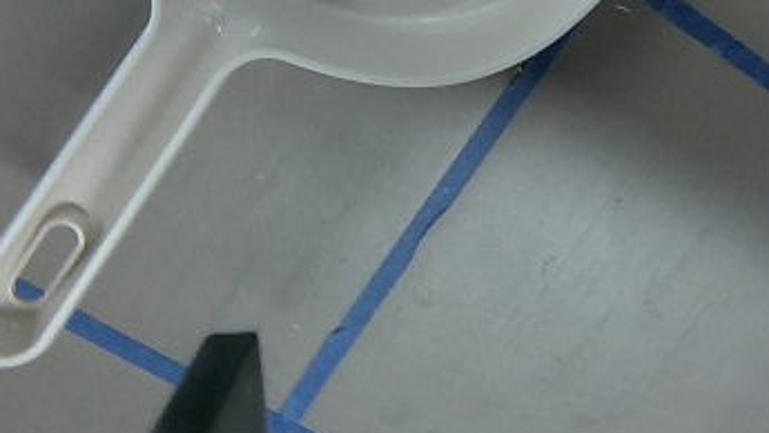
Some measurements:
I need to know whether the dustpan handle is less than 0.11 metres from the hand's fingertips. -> No.
